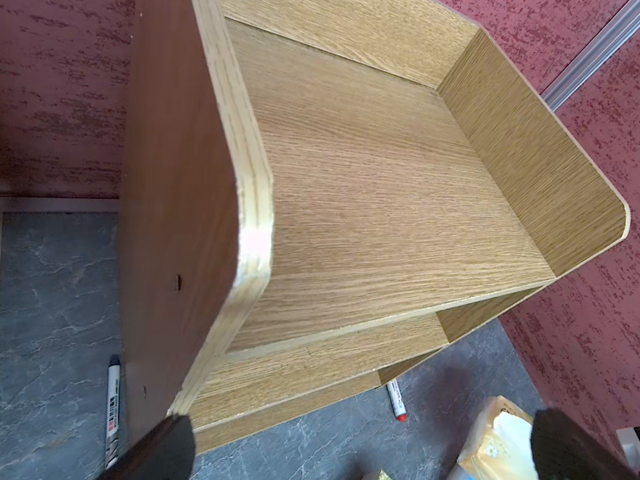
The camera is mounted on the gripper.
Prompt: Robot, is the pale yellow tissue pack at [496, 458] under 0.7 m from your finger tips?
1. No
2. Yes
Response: 2

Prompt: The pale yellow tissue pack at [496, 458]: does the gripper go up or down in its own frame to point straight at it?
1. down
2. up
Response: 1

